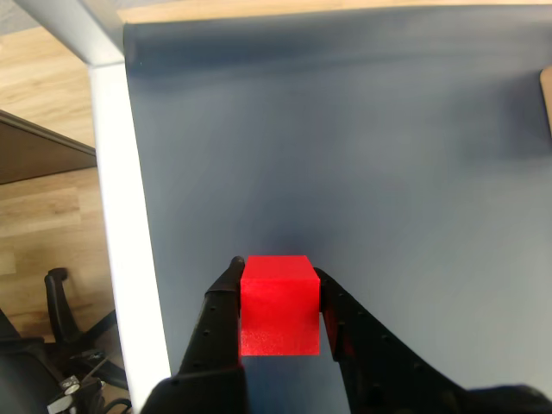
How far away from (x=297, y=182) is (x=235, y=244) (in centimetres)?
8.2

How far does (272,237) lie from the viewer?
0.197m

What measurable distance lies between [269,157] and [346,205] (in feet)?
0.280

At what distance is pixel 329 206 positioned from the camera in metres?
0.199

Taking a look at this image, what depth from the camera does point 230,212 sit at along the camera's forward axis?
0.197 metres

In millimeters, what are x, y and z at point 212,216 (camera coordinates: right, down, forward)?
(-53, 9, 196)

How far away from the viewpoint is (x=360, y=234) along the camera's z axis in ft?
0.651

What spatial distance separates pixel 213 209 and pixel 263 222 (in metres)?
0.048

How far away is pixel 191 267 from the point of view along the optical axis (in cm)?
19.4

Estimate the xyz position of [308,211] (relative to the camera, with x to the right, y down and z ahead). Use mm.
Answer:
(36, 5, 198)

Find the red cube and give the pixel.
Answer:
(278, 302)

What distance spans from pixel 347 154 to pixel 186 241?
0.170 metres

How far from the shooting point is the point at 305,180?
0.654ft

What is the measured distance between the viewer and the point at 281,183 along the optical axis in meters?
0.199

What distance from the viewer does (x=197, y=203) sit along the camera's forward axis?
196 mm

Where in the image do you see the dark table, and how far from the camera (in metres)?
[344, 155], 0.201 metres
